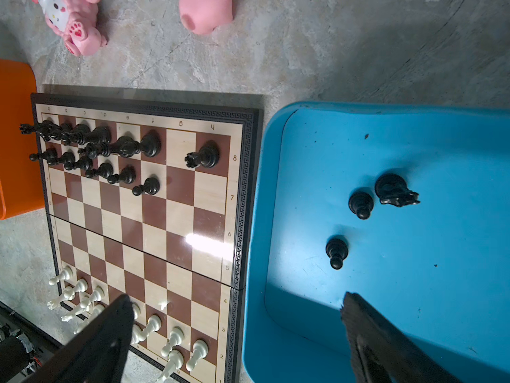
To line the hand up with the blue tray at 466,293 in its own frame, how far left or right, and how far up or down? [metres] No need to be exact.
right 0.15 and down 0.04
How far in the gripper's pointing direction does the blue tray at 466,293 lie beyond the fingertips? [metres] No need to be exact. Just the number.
0.04
